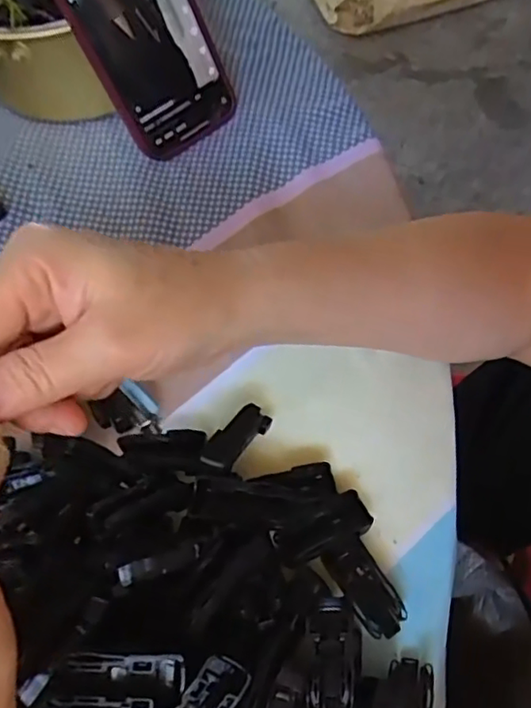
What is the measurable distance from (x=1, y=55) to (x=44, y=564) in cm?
33.0

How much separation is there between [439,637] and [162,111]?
367 mm

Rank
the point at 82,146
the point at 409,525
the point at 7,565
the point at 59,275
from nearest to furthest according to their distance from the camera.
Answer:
the point at 59,275
the point at 7,565
the point at 409,525
the point at 82,146

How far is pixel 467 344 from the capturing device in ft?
1.078

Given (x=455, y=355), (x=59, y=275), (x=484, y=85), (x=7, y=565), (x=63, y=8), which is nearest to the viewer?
(x=59, y=275)

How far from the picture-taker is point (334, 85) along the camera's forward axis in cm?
47.9

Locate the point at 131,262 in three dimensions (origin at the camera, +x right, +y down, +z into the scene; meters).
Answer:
(-0.043, -0.029, 0.230)

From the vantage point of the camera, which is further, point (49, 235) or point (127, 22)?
point (127, 22)

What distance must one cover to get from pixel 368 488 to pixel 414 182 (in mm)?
1352

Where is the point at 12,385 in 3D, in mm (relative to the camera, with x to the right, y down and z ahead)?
(-79, 13, 217)

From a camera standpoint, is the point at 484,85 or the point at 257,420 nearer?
the point at 257,420

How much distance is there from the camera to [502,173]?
1.522 metres

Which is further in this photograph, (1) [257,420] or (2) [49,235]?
(1) [257,420]

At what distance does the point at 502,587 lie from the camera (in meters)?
0.512

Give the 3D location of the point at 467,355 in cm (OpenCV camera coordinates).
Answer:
(11.4, 0.2, 33.2)

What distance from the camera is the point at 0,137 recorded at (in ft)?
1.621

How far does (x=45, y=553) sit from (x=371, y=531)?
14.6 cm

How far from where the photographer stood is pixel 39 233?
232 millimetres

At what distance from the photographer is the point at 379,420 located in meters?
0.322

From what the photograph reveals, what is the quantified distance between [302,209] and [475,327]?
142mm

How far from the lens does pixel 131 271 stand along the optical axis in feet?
0.747

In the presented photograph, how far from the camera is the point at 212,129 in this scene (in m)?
0.467

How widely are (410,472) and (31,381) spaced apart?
184 mm
